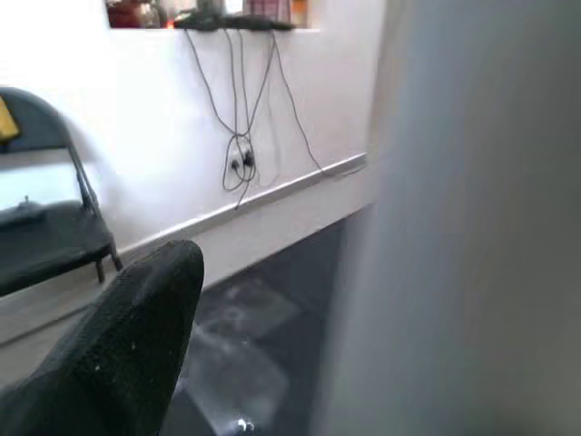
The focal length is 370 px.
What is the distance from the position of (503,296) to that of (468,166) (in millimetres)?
25

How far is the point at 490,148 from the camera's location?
6.5cm

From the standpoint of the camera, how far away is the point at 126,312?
0.070 metres

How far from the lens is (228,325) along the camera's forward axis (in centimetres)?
27.9

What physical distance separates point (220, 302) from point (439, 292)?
25.0cm

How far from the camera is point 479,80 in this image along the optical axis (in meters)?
0.065

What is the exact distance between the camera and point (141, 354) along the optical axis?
69 millimetres

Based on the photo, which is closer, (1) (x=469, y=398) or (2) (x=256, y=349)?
(1) (x=469, y=398)

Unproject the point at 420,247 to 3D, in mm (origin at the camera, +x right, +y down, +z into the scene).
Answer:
(26, 6, 72)

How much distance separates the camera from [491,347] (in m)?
0.066

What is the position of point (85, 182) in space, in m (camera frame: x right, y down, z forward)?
(-0.696, -0.116, 1.235)

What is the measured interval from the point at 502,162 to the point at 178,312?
72 millimetres

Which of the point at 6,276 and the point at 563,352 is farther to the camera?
the point at 6,276

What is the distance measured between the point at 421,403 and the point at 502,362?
0.067 feet

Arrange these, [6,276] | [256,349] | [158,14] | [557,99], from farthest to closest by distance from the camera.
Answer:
[158,14] > [6,276] > [256,349] > [557,99]

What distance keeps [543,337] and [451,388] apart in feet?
0.062

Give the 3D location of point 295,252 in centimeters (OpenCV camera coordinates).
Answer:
(0.4, 3.5, 35.5)

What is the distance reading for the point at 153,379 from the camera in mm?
72

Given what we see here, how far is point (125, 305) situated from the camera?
0.071m

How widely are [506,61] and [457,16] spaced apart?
1.2cm

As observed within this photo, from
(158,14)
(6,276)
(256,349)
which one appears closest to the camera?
(256,349)

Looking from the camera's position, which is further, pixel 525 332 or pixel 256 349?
pixel 256 349

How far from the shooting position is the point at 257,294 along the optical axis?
307 millimetres
